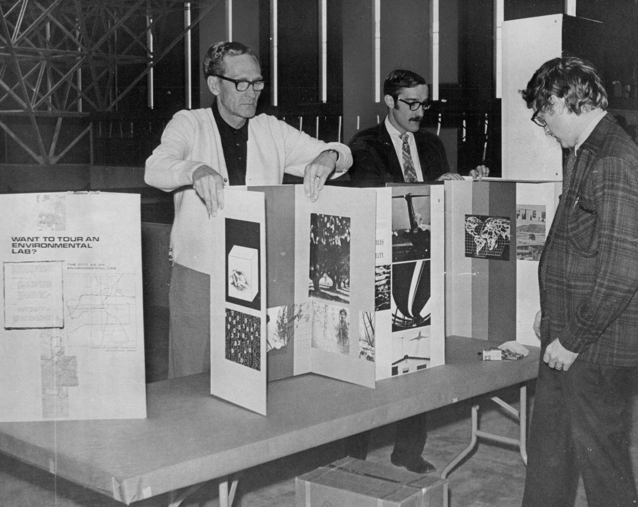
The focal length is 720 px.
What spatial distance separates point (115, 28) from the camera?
6.63 metres

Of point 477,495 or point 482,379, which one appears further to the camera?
point 477,495

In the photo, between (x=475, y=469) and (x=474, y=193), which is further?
(x=475, y=469)

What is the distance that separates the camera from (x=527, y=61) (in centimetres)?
229

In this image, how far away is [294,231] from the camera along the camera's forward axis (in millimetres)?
1654

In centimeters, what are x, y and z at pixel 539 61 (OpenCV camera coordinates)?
(69, -60, 226)

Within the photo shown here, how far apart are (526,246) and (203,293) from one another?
942mm

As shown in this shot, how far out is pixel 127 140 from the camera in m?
9.79

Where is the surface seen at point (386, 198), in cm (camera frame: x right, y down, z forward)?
(15, -12, 160)

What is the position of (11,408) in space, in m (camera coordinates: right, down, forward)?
(-0.58, 0.29, 1.36)

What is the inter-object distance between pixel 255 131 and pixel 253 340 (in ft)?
3.18

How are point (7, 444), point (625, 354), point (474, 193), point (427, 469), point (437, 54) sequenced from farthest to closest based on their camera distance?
point (437, 54) > point (427, 469) > point (474, 193) > point (625, 354) > point (7, 444)

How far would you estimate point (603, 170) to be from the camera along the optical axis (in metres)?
1.50

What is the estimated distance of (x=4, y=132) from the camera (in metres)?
7.83

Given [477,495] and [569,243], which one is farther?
[477,495]

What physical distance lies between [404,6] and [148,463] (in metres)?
6.56

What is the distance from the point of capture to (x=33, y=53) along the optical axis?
745 cm

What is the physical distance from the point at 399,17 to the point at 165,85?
149 inches

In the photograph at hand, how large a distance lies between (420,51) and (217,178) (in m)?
5.73

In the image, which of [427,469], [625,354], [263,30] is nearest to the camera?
[625,354]

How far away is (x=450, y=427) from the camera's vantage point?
317 cm

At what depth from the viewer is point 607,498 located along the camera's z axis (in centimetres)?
159

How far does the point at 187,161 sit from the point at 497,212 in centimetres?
94
